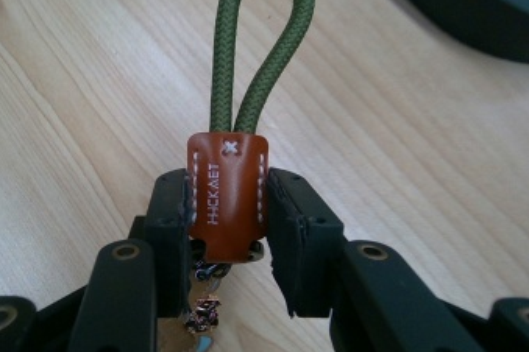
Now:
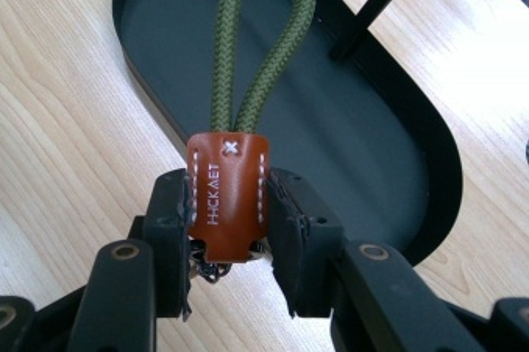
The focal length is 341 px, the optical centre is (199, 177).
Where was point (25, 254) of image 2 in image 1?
[139, 41]
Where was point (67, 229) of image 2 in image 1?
[189, 14]
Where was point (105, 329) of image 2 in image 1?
on the gripper
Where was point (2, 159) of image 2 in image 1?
out of view
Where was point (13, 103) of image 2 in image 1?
out of view
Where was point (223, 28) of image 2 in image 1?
moved
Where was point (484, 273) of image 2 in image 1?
out of view
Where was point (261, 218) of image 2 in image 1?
moved
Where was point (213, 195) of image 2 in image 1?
moved
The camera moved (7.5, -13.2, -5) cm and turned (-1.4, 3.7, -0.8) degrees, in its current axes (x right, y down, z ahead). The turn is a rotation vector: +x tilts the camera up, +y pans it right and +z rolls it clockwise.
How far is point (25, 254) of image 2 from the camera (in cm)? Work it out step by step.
In image 1: (139, 41)
Lens distortion: small
Corrected for the turn = (139, 41) rotated by (1.4, -3.7, 0.8) degrees = (117, 28)
Parallax in y = 28 − 254 = -226 px
Pixels from centre = 28 − 177 = -149 px
Depth = (focal length × move down − pixels from centre × move ahead) / parallax = (341 × (-13.2) − (-149) × (-5)) / (-226) = (-4501.2 − 745) / (-226) = -5246.2 / (-226) = 23.2 cm
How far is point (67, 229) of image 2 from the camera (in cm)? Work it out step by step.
In image 1: (189, 14)
Lens distortion: small
Corrected for the turn = (189, 14) rotated by (1.4, -3.7, 0.8) degrees = (169, 3)
Parallax in y = 3 − 229 = -226 px
Pixels from centre = 3 − 177 = -174 px
Depth = (focal length × move down − pixels from centre × move ahead) / parallax = (341 × (-13.2) − (-174) × (-5)) / (-226) = (-4501.2 − 870) / (-226) = -5371.2 / (-226) = 23.8 cm
